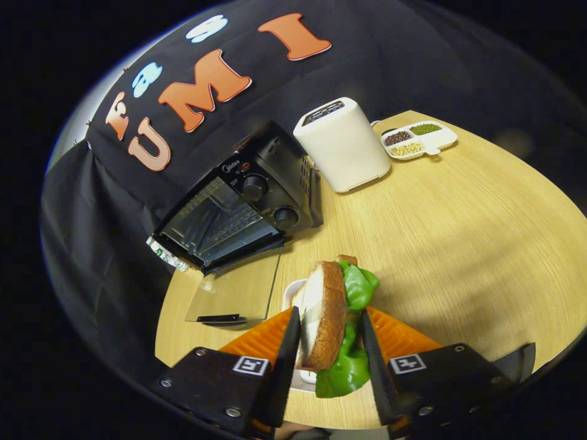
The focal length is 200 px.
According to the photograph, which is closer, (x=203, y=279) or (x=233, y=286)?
(x=233, y=286)

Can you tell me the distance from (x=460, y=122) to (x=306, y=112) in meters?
0.585

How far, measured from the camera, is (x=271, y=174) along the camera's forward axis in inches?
10.86

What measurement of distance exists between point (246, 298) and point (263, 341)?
270 mm

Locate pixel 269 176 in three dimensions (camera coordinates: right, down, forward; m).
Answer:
(-0.035, -0.068, 0.272)

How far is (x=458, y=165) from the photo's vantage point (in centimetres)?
23.4

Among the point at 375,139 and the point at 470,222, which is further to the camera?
the point at 375,139

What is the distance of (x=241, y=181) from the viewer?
0.892 ft

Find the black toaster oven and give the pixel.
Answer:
(239, 201)

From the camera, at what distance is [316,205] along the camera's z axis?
1.248 ft

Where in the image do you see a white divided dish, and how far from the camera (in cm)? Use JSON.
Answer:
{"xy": [420, 140], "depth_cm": 30.7}

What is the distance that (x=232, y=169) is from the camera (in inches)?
10.29

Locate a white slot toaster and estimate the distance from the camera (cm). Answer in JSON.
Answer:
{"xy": [343, 143], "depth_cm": 27.7}

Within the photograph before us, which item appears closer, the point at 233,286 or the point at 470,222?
the point at 470,222

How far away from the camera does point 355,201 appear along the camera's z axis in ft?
1.064

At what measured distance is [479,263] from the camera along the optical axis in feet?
0.458

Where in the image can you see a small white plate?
(290, 293)

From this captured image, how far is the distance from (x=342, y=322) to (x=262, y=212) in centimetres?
23.5

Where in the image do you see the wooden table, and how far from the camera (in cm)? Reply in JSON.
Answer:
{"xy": [484, 244], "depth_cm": 14.7}

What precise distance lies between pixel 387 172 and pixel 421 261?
0.203 m

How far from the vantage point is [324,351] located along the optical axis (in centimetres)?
8.5

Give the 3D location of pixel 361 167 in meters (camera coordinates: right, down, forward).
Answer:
(0.105, -0.099, 0.297)
